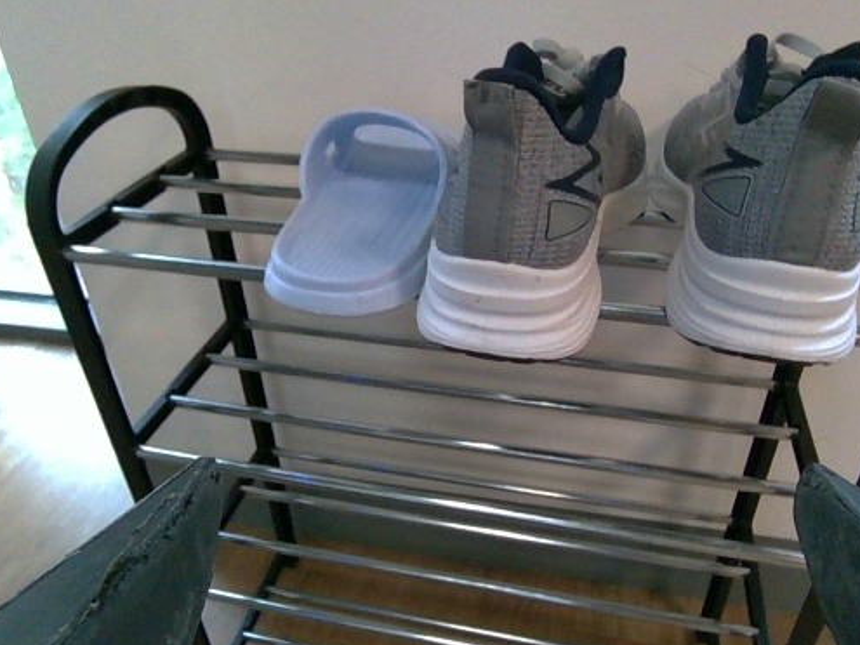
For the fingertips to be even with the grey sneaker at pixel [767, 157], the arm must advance 18.9 centimeters.
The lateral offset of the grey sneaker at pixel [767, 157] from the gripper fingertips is 11.4 centimeters right.
